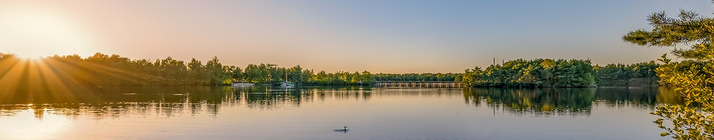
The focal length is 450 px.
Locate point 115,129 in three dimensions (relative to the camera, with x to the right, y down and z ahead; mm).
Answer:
(-10362, 2528, 19053)

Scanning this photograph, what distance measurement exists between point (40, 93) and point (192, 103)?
29997mm

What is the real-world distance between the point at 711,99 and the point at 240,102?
3832cm

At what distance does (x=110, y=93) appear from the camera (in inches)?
2242

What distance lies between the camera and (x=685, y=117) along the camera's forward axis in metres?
4.89

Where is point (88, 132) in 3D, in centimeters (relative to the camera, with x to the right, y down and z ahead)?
(-1090, 252, 1801)

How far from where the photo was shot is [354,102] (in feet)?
136

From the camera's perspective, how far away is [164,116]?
1005 inches

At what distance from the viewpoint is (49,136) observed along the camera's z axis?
54.8 ft

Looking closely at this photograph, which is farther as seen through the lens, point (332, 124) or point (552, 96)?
point (552, 96)

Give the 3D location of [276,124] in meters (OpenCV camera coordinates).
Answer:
(-3.91, 2.65, 21.81)

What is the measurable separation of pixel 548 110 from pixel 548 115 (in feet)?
13.6

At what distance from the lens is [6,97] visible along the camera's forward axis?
43261 mm

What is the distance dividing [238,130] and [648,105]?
3298cm

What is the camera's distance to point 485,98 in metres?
49.7

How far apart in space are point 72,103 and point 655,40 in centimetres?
3976

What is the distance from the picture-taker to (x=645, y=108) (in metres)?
33.3

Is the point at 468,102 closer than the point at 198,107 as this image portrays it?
No

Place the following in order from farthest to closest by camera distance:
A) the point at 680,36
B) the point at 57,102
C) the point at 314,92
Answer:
the point at 314,92 > the point at 57,102 > the point at 680,36

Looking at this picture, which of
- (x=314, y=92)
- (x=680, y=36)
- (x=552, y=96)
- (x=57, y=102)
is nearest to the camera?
(x=680, y=36)

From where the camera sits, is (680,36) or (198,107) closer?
(680,36)

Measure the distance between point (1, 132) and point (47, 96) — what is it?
34757 mm

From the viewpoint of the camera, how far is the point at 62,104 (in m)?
34.6
